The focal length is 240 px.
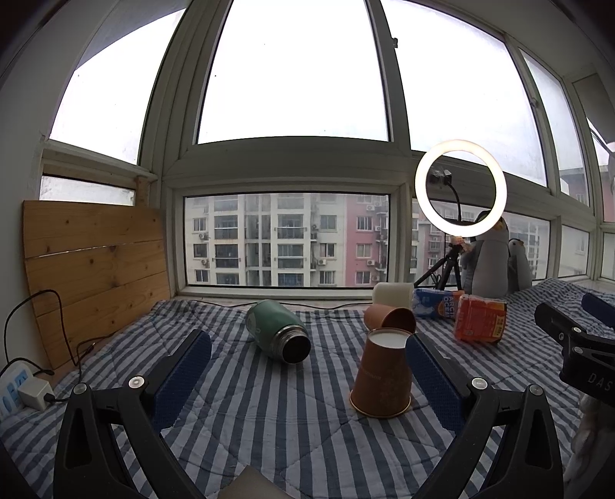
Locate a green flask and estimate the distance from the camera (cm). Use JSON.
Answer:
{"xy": [277, 330], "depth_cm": 32.0}

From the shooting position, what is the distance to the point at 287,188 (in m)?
0.646

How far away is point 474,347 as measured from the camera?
1.058 ft

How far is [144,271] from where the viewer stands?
511 millimetres

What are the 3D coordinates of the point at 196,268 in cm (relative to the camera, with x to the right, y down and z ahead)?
(-36.2, 2.2, 70.8)

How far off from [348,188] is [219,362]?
54.8 cm

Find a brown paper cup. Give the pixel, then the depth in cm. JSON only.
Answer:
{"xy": [383, 378], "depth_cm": 20.7}

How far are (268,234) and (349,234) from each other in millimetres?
245

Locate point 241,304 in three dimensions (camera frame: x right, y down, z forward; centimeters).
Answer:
(-18.5, 11.8, 62.8)

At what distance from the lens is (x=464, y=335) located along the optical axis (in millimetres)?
342

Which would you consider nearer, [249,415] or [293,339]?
[249,415]

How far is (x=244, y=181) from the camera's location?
61.8cm

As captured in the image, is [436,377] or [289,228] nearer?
[436,377]

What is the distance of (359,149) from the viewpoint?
1.951ft

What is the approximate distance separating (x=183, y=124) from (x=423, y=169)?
28.42 inches

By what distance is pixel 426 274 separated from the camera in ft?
2.108

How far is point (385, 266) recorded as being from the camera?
0.711 meters

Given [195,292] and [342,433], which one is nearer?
[342,433]

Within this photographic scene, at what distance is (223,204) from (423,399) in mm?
693
